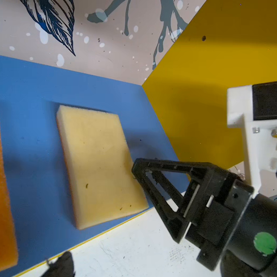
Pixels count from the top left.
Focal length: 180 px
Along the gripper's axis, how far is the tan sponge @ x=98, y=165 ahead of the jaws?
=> That'd be 9.6 cm.
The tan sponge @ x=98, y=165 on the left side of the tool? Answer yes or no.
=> yes
